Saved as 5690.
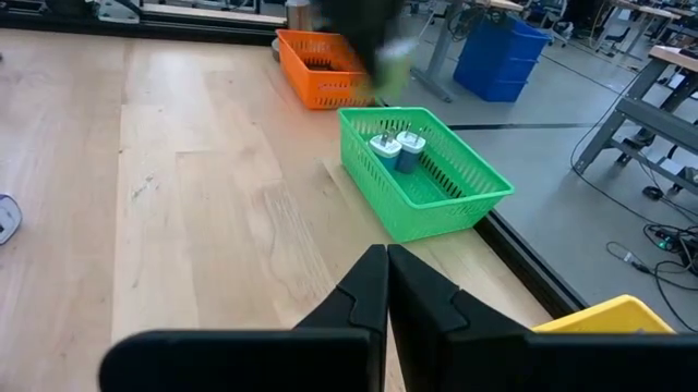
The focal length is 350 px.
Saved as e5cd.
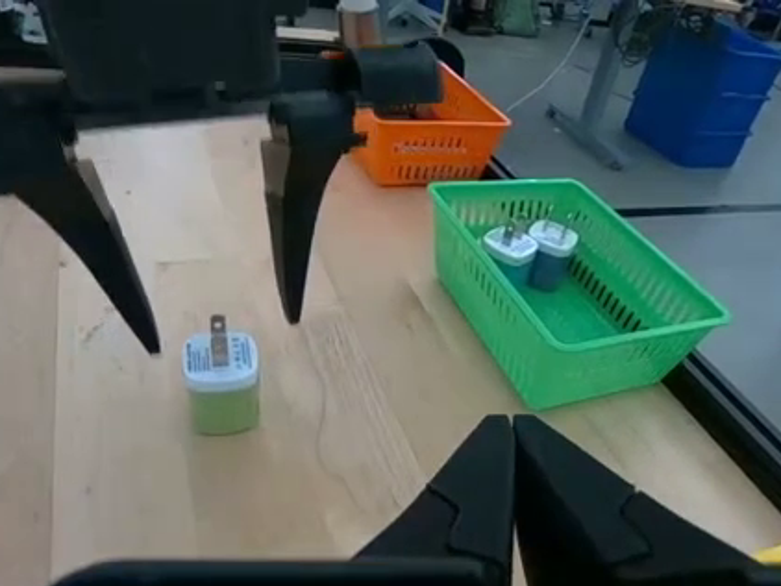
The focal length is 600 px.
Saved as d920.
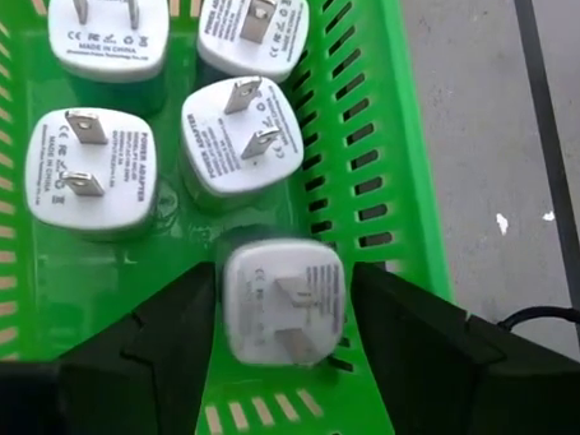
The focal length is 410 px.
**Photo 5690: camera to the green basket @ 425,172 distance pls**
39.2 centimeters

